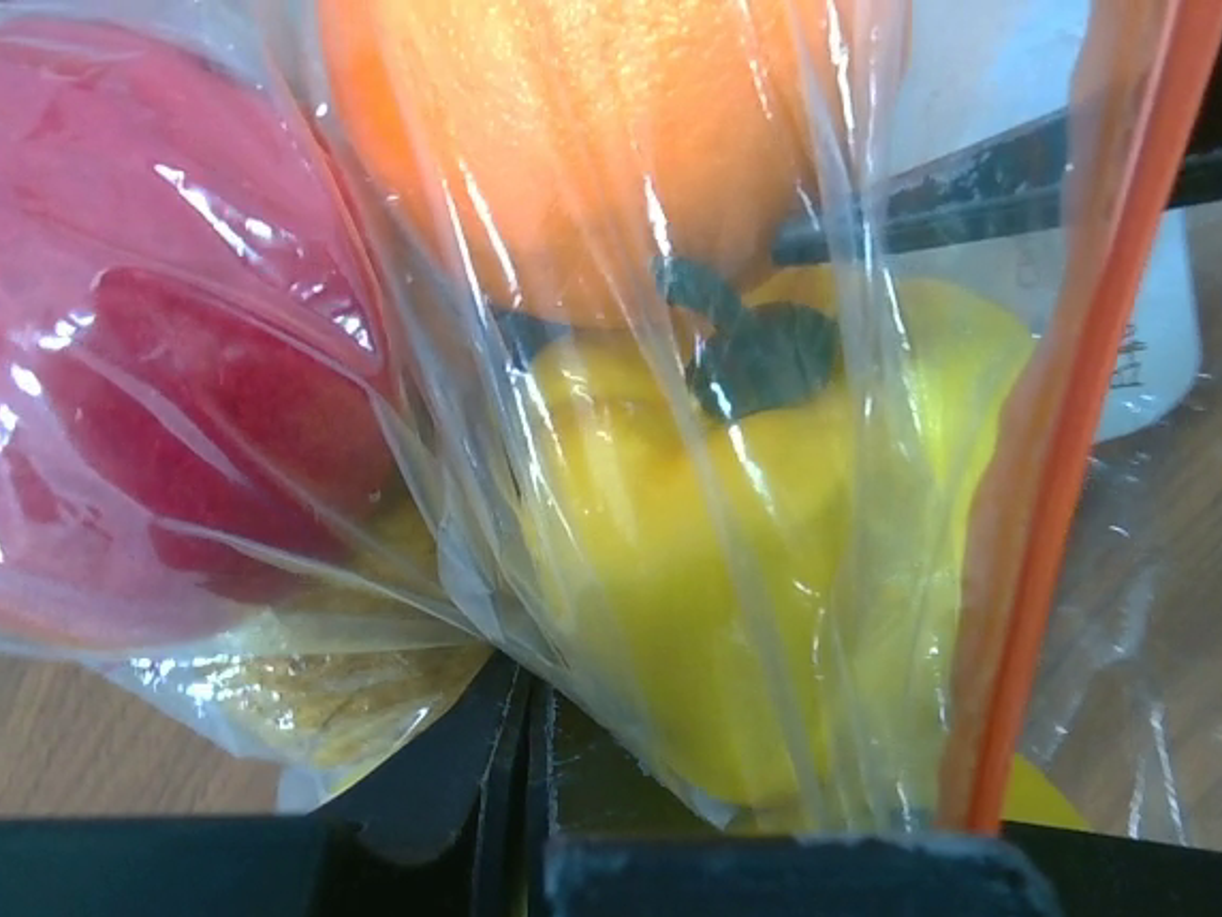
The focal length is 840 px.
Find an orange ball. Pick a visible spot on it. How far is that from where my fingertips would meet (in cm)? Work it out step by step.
Where the fingertips would meet: pixel (538, 657), depth ≈ 14.8 cm
Orange ball: pixel (558, 144), depth ≈ 14.4 cm
Forward = object depth − fingertip depth = 14.4 − 14.8 = -0.4 cm
Right of the fingertips ≈ 0.4 cm
Down from the fingertips ≈ -9.0 cm
Total distance = √(forward² + right² + down²) = √((-0.4)² + 0.4² + (-9.0)²) = 9.0 cm
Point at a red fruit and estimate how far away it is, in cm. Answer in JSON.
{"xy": [135, 353], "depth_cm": 13.3}
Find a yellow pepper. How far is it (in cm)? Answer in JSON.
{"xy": [744, 533], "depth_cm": 14.3}
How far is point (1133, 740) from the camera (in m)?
0.191
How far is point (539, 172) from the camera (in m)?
0.143
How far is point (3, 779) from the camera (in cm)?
20.9
